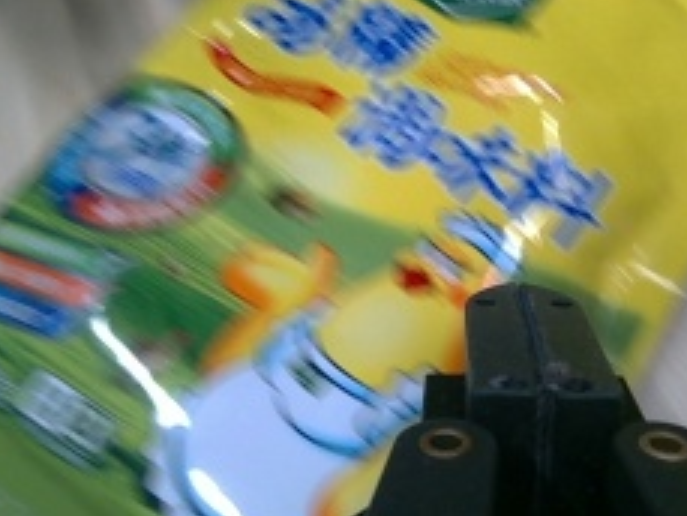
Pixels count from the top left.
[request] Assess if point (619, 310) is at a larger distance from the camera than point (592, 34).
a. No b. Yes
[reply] a. No
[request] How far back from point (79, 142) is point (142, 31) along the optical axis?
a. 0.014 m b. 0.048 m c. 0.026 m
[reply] b. 0.048 m
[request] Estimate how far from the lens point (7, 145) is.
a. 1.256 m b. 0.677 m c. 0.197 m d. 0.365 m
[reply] c. 0.197 m
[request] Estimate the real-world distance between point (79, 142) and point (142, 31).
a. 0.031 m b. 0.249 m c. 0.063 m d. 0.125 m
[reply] c. 0.063 m
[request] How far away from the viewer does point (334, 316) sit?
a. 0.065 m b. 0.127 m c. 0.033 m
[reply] b. 0.127 m
